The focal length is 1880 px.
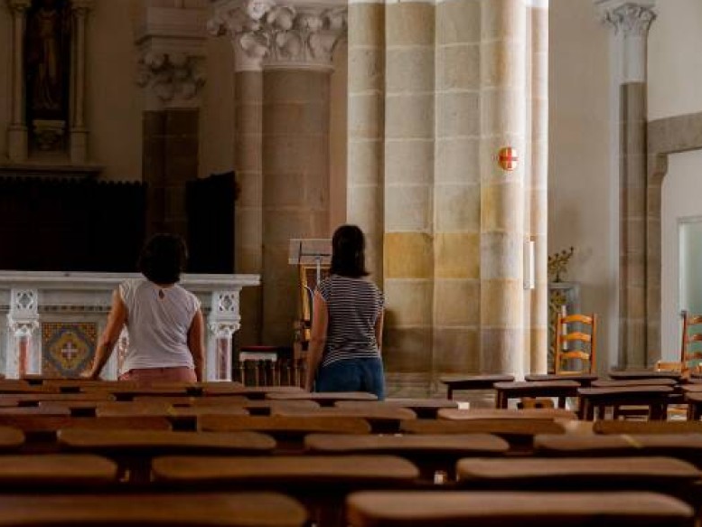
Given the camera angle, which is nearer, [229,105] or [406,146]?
[406,146]

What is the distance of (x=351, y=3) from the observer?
12663mm

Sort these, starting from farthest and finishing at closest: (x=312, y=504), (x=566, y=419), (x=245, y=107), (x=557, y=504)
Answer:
(x=245, y=107) → (x=566, y=419) → (x=312, y=504) → (x=557, y=504)

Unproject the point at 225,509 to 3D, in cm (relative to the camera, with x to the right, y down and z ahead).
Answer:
(-18, 35, 268)

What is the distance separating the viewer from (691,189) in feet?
66.8

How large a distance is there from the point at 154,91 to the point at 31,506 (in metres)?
19.0

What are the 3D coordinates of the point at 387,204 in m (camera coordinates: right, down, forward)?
(0.24, -0.38, 12.35)

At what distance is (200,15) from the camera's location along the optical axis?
21002 millimetres

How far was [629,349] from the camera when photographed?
20.8 meters

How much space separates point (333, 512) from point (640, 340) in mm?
17167

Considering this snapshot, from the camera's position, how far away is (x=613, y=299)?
21.3 meters

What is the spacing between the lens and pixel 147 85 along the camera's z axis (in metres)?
21.5

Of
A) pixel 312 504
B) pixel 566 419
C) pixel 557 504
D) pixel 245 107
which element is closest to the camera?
pixel 557 504

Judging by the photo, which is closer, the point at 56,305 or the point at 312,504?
the point at 312,504

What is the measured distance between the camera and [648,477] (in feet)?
11.2

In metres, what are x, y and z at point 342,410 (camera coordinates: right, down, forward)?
(-0.02, 0.42, 5.33)

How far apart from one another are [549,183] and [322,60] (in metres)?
4.14

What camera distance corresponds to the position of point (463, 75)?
12.0 m

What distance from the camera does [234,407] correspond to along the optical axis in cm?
557

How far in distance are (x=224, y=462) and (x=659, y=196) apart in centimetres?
1799

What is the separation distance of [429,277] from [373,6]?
6.14 ft

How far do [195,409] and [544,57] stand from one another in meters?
8.79
